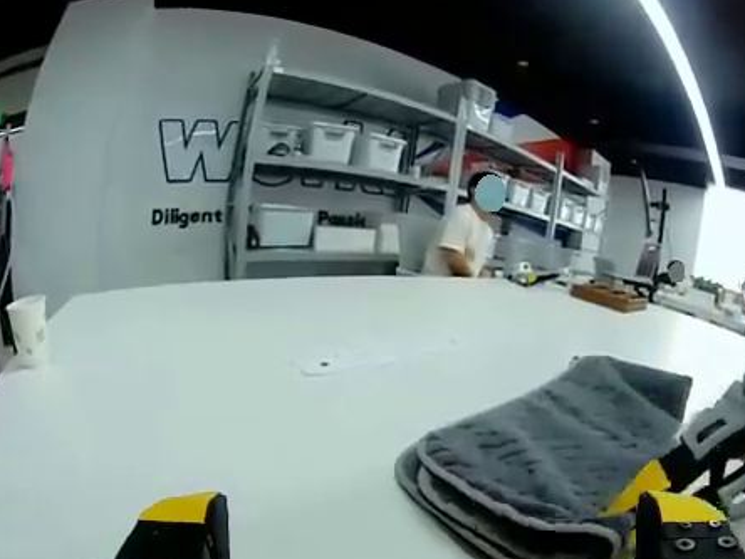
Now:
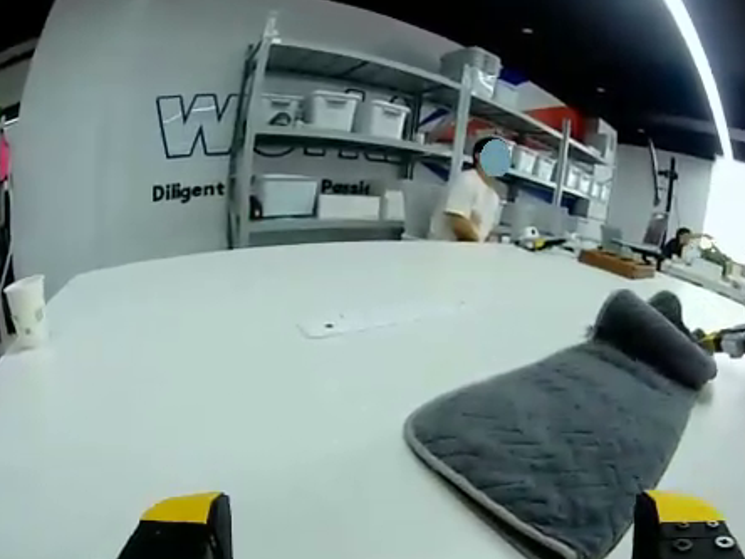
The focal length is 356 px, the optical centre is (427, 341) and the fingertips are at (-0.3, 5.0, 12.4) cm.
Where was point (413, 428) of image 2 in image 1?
[403, 467]
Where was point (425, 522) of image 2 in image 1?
[416, 551]
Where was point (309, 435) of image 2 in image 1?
[305, 468]
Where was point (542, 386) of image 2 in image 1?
[534, 415]
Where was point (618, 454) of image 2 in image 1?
[608, 476]
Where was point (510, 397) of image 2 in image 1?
[503, 425]
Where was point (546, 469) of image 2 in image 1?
[539, 490]
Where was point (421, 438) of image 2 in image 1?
[413, 473]
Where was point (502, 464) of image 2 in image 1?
[493, 492]
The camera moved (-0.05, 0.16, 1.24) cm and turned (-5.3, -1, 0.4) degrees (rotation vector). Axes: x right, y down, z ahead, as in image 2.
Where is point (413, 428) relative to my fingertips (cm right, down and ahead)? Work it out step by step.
In image 1: (403, 467)
Lens distortion: small
With the camera's turn undone = (403, 467) rotated by (5.3, 1, -0.4) degrees = (411, 431)
Disparity in y = 431 − 428 = 3 px, too small to triangulate
Depth by eye ≈ 24.6 cm
Right of the camera = (x − centre x) × depth ÷ focal length = (413 − 427) × 24.6 ÷ 356 = -1.0 cm
Down from the camera = (y − centre y) × depth ÷ focal length = (428 − 341) × 24.6 ÷ 356 = 6.0 cm
From the fingertips = (right, down, depth) − fingertips = (-1.0, 6.0, 24.6) − (-0.3, 5.0, 12.4) = (-0.7, 1.0, 12.2) cm
Between the fingers? no
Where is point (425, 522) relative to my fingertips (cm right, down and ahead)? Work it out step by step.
In image 1: (416, 551)
Lens distortion: too large to triangulate
Depth by eye ≈ 17.9 cm
Right of the camera ≈ -0.1 cm
Down from the camera ≈ 10.0 cm
From the fingertips = (right, down, depth) − fingertips = (-0.1, 10.0, 17.9) − (-0.3, 5.0, 12.4) = (0.2, 5.0, 5.5) cm
Between the fingers? no
